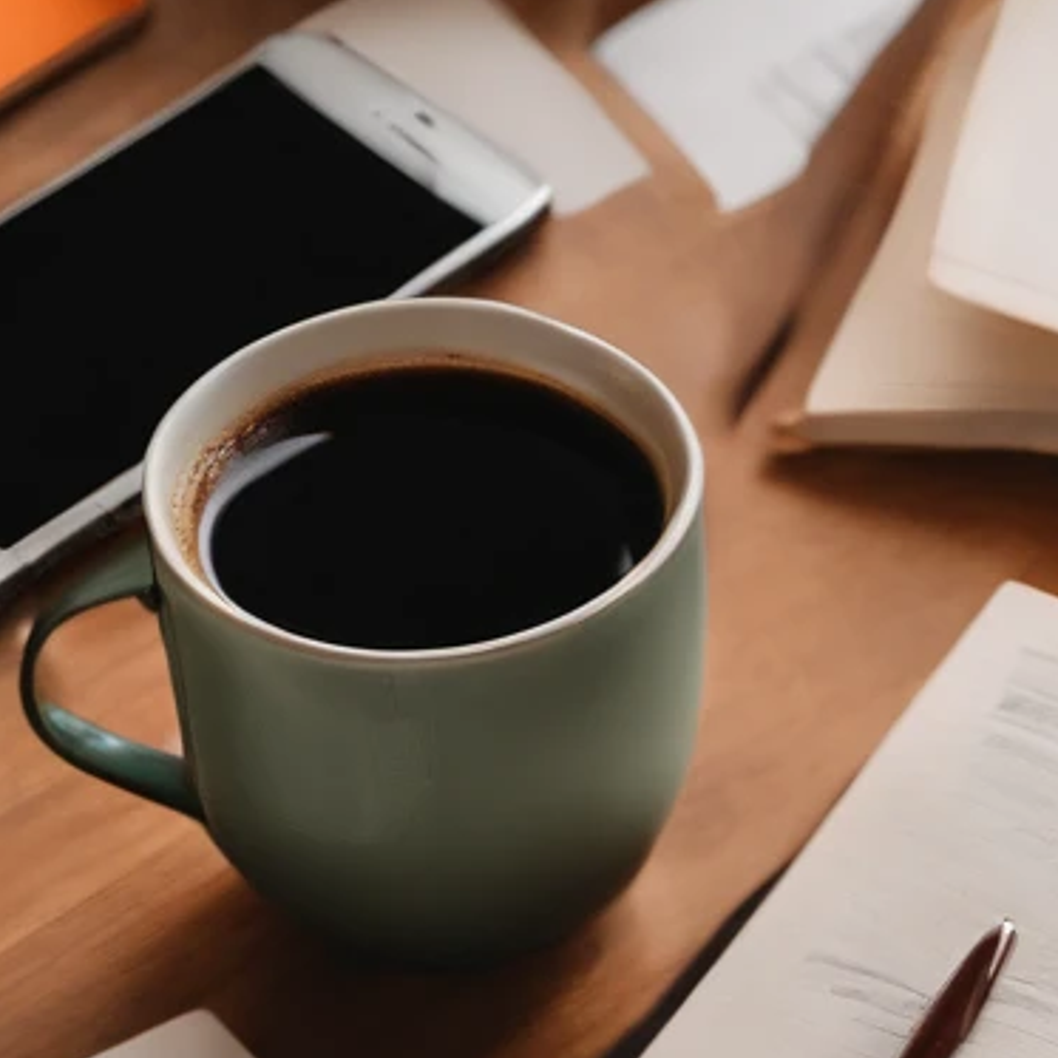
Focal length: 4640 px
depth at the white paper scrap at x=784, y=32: 33.4 inches
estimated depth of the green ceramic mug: 26.0 inches
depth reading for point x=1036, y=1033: 26.8 inches
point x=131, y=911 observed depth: 28.7 inches
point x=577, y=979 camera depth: 28.5 inches
